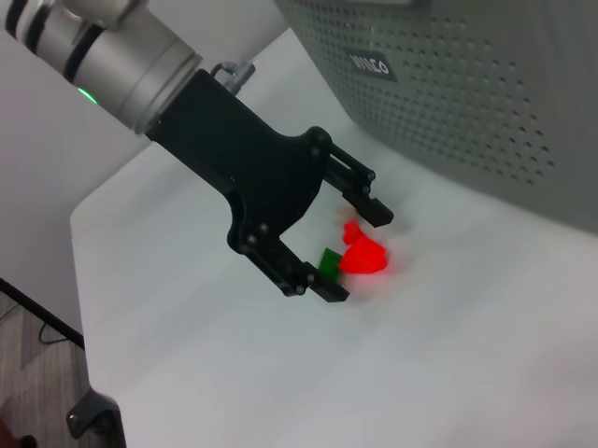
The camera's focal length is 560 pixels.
Does the block @ 330,262 lie beyond 30 centimeters of the camera? Return a boolean.
Answer:
true
Does the spot at pixel 377,224 lie beyond 20 centimeters of the camera? Return a boolean.
Answer:
true
Does the spot at pixel 172,171 lie beyond 150 centimeters of the camera? Return a boolean.
Answer:
false
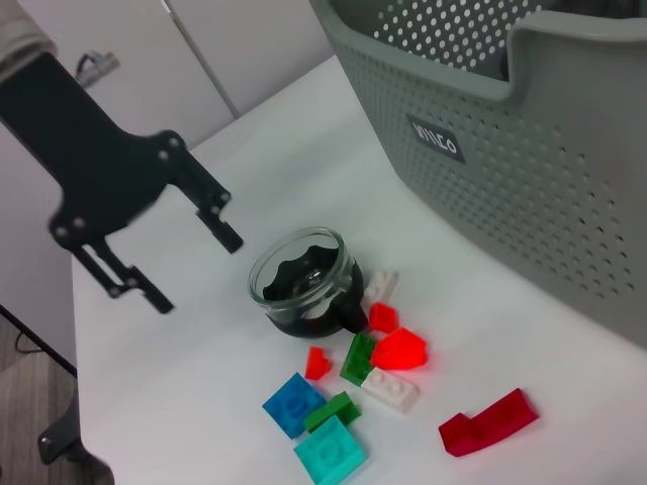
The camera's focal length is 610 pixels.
Does the spot at pixel 132,442 lie beyond 70 centimeters of the camera? Return a boolean.
Answer:
false
Does the spot at pixel 75,21 lie beyond 86 centimeters of the camera? Return a boolean.
Answer:
false
Does the spot at pixel 441,451 lie beyond 70 centimeters of the camera? Return a boolean.
Answer:
false
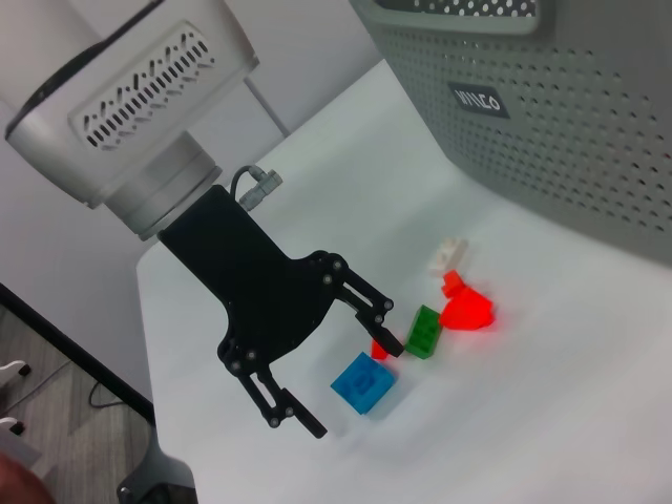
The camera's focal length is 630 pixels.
Does the green block @ 423,331 lie beyond 20 centimeters of the camera? Return a boolean.
Answer:
true
Does the spot at pixel 497,392 lie beyond 50 centimeters of the camera? Return a boolean.
Answer:
false
Does the spot at pixel 114,374 lie beyond 45 centimeters of the camera? Return a boolean.
Answer:
true
